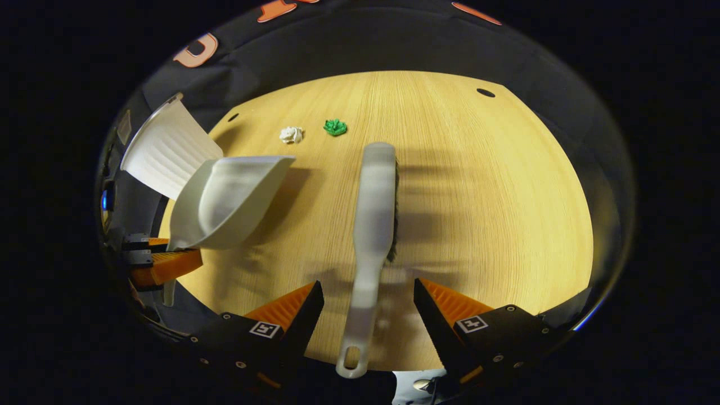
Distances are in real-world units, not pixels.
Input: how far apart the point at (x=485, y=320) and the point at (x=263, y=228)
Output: roughly 0.270 m
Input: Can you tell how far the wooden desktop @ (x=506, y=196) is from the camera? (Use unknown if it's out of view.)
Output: Approximately 0.192 m.
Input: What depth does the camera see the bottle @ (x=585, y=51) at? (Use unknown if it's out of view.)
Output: unknown
